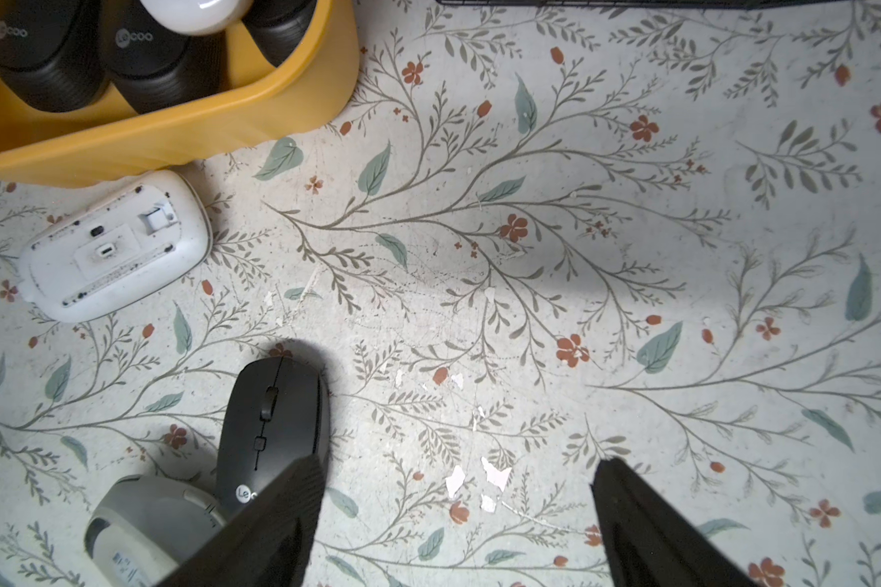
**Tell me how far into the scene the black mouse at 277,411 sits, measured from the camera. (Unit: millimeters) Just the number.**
192

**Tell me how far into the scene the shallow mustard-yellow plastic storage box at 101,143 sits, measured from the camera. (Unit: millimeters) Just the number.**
150

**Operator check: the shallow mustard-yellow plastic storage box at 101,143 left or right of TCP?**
left

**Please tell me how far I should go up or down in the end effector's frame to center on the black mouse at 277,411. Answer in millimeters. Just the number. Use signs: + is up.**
-59

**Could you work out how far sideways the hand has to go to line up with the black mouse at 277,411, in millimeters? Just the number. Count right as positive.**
-106

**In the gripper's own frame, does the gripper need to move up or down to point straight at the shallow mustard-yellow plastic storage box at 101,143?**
up

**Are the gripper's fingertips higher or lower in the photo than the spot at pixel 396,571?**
higher

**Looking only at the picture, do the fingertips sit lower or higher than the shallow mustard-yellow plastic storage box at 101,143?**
lower

